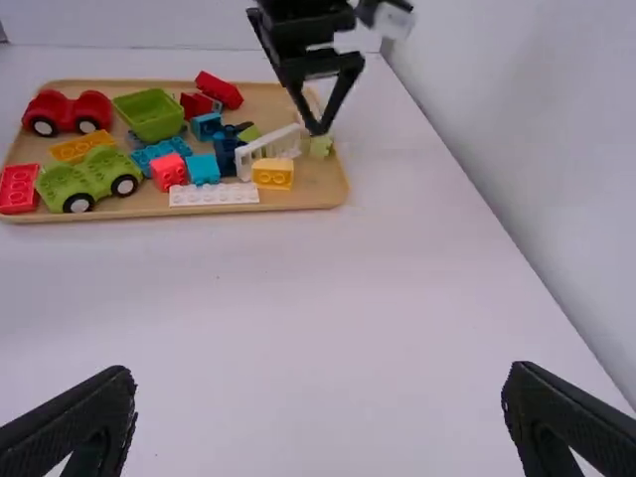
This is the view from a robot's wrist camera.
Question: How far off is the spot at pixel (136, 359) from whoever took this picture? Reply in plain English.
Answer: The camera is 12.5 inches from the spot at pixel (136, 359).

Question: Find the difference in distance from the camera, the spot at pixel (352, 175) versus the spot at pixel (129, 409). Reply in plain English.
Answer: The spot at pixel (352, 175) is farther by 16.3 inches.

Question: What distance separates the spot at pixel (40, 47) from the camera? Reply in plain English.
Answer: It's 23.8 inches away.

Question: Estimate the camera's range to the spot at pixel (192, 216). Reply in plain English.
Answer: Looks like 16.7 inches.

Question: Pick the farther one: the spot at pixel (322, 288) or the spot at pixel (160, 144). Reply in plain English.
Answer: The spot at pixel (160, 144) is more distant.

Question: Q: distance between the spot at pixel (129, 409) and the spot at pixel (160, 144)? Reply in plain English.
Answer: About 16.4 inches, straight-line.

